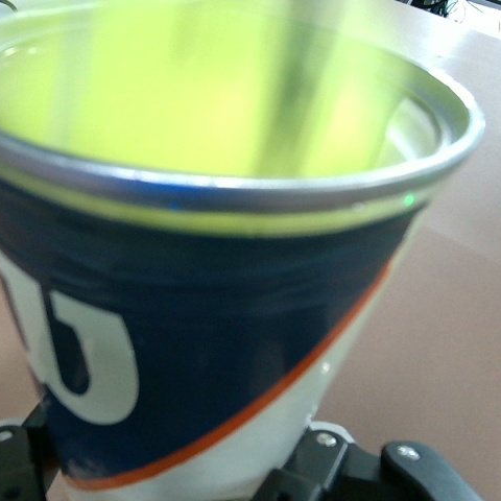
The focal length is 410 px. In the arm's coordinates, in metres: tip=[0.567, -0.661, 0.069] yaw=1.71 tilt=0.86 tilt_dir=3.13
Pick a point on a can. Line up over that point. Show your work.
Can: pixel (172, 313)
Going straight down, the gripper lands at: (171, 407)
Error right in the picture: about -0.010 m
Error up in the picture: about -0.025 m (as if seen from straight overhead; perspective puts the point's pixel above the landing spot)
Picture right, in the arm's axes = (cos(yaw), sin(yaw)) = (cos(1.71), sin(1.71)) = (-0.139, 0.990)
Picture up, in the arm's axes = (-sin(yaw), cos(yaw)) = (-0.990, -0.139)
Move = error right * picture right + error up * picture up = -0.010 * (-0.139, 0.990) + (-0.025) * (-0.990, -0.139) = (0.026, -0.006) m
Goal = tip + move = (0.567, -0.661) + (0.026, -0.006) = (0.593, -0.667) m
Length of the move = sqrt(0.026^2 + (-0.006)^2) = 0.027 m
Lined up before the move (within 0.02 m)? 0.027 >= 0.02, so no
